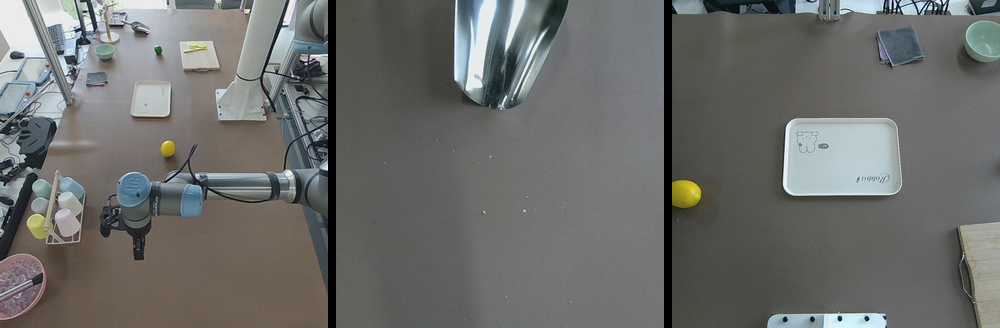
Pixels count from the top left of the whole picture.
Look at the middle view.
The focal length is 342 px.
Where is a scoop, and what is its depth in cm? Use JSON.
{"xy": [503, 44], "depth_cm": 30.7}
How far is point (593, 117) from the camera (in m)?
0.34
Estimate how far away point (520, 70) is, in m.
0.32
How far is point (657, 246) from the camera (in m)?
0.34
